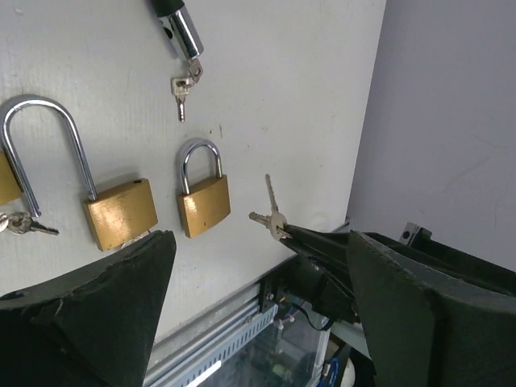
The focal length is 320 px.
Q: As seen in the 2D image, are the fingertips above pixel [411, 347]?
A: yes
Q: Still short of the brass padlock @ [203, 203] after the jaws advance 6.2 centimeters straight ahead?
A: yes
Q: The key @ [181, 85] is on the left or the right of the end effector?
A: left
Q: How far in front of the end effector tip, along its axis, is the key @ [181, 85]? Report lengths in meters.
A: 0.187 meters
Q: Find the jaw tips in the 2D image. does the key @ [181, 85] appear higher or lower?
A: higher
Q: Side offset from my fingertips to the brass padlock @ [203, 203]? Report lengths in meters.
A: 0.061 meters left
